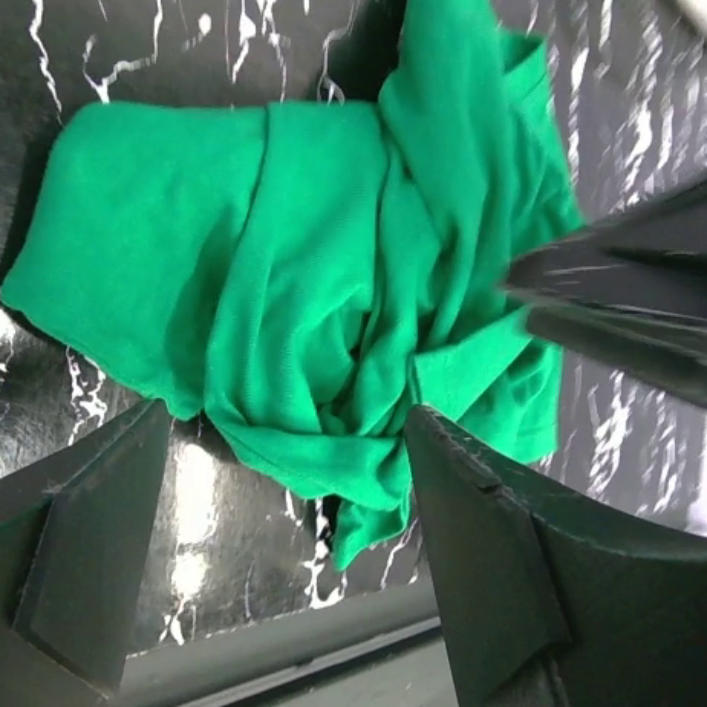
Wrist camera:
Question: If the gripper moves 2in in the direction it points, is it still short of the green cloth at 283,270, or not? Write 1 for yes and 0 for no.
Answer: 1

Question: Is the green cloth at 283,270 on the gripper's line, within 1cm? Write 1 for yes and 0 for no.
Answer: 0

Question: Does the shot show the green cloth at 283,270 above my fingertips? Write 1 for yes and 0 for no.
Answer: 1

